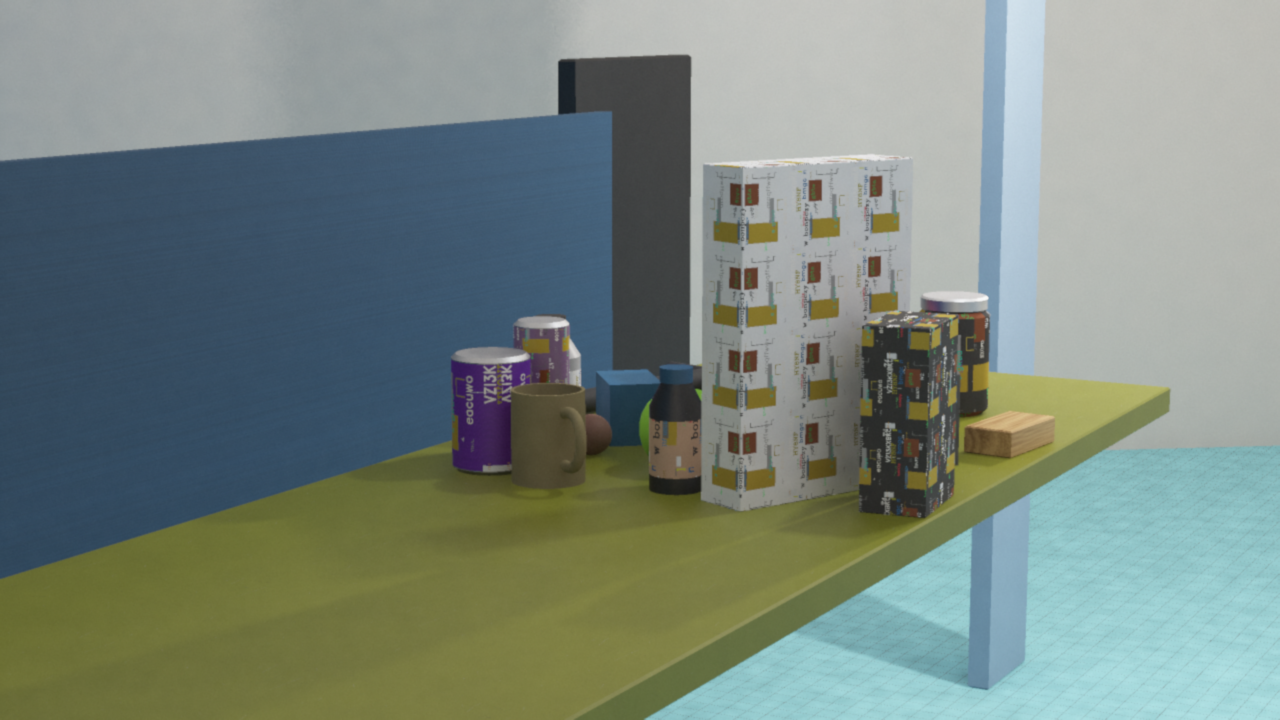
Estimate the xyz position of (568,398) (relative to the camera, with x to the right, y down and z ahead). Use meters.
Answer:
(-0.064, 0.035, 1.921)

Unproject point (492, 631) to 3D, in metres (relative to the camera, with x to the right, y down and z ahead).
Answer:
(-0.102, 0.189, 1.488)

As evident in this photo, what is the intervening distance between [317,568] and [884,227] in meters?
0.595

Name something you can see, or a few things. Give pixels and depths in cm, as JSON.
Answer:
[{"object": "block", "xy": [624, 402], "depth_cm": 210.9}, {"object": "mug", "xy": [548, 435], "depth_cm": 192.1}]

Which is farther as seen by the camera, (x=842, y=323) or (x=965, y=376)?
(x=965, y=376)

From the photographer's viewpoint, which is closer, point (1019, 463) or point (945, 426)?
point (945, 426)

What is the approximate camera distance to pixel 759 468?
1846mm

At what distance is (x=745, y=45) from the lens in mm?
5562

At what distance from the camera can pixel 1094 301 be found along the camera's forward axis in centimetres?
579.3

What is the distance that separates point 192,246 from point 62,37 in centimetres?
348.5

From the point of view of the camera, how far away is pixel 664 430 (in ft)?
6.221

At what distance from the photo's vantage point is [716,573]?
164.1 cm

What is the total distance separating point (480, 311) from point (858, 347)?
0.743m

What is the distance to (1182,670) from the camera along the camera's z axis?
3917 millimetres

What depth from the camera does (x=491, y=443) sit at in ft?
6.475

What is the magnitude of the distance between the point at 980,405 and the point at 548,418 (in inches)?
22.18

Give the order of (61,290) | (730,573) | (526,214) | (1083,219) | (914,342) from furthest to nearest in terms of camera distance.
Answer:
(1083,219) > (526,214) > (61,290) > (914,342) > (730,573)

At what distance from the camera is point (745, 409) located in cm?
182.8
